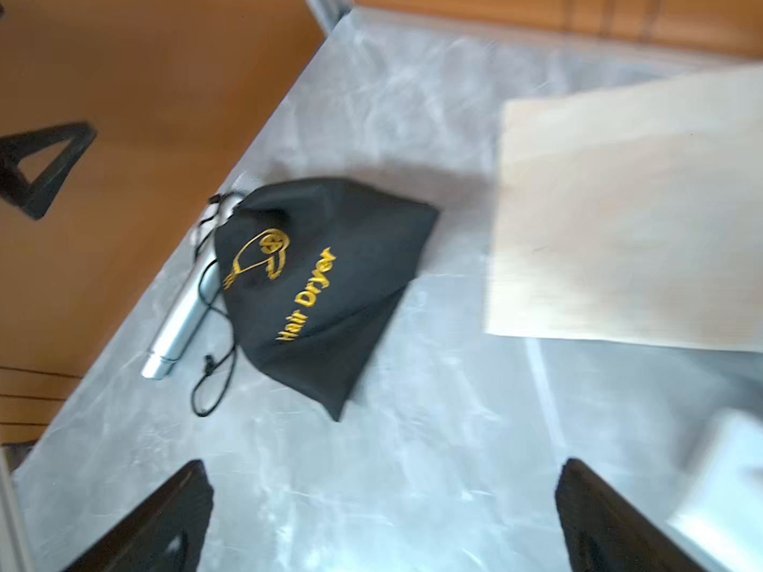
### Putting the black pouch located at (321, 243) and the silver microphone-like rod located at (186, 314) in a lunchbox without changing their sideways order in the image, on which side does the black pouch located at (321, 243) end up: right or left?
right

### If you cropped inward from the right edge of this photo, which would be cut off first, the black pouch located at (321, 243) or the silver microphone-like rod located at (186, 314)?
the black pouch

